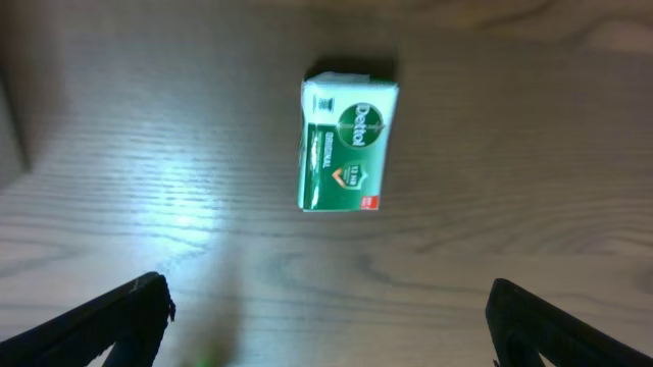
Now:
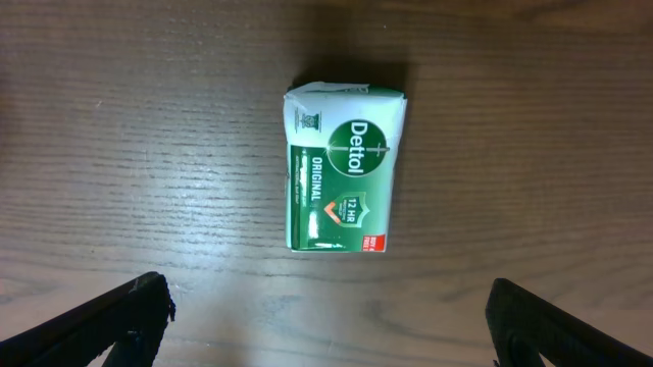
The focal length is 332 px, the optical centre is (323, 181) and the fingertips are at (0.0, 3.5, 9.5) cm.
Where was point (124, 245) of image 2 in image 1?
[153, 211]
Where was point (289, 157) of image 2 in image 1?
[306, 133]
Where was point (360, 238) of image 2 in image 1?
[359, 198]
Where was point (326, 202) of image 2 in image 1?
[333, 169]
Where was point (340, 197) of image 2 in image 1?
[345, 165]
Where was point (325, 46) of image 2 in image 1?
[332, 44]
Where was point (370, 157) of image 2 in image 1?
[370, 133]
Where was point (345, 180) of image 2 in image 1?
[350, 151]
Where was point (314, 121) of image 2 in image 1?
[329, 104]
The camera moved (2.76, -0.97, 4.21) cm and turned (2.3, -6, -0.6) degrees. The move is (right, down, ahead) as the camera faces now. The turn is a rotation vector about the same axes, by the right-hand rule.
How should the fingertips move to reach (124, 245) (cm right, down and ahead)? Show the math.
In image 1: (153, 211)
Lens distortion: small
With the camera's turn undone = (153, 211) rotated by (-2.3, 6, 0.6) degrees = (194, 221)
Parallax in x = 194 - 124 = 70 px
Pixels from centre = 194 - 323 = -129 px
Depth = (focal length * move right - pixels from centre * move ahead) / parallax = (332 * 2.76 - (-129) * 4.21) / 70 = (916.32 - (-543.09)) / 70 = 1459.41 / 70 = 20.8 cm
Right of the camera = (x - centre x) * depth / focal length = (124 - 323) * 20.8 / 332 = -12.5 cm
Down from the camera = (y - centre y) * depth / focal length = (245 - 181) * 20.8 / 332 = 4.0 cm
From the fingertips = (right, down, depth) - fingertips = (-12.5, 4.0, 20.8) - (0.0, 3.5, 9.5) = (-12.5, 0.5, 11.3) cm
Is that point where the fingertips would close? no
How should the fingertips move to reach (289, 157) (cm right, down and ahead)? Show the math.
In image 1: (306, 133)
Lens distortion: small
With the camera's turn undone = (306, 133) rotated by (-2.3, 6, 0.6) degrees = (341, 147)
Parallax in x = 341 - 289 = 52 px
Pixels from centre = 341 - 323 = 18 px
Depth = (focal length * move right - pixels from centre * move ahead) / parallax = (332 * 2.76 - 18 * 4.21) / 52 = (916.32 - 75.78) / 52 = 840.54 / 52 = 16.2 cm
Right of the camera = (x - centre x) * depth / focal length = (289 - 323) * 16.2 / 332 = -1.7 cm
Down from the camera = (y - centre y) * depth / focal length = (157 - 181) * 16.2 / 332 = -1.2 cm
From the fingertips = (right, down, depth) - fingertips = (-1.7, -1.2, 16.2) - (0.0, 3.5, 9.5) = (-1.7, -4.7, 6.7) cm
Is that point where the fingertips would close? no
